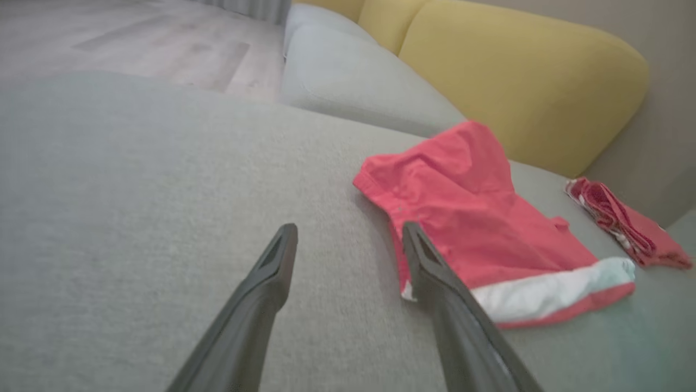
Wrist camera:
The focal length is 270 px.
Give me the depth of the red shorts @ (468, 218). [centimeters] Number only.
22.1

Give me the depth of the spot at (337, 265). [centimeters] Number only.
19.9

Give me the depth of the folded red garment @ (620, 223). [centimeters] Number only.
37.4

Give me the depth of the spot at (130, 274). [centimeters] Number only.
15.2

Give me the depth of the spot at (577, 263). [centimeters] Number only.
27.3

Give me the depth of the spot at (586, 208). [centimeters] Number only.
43.1

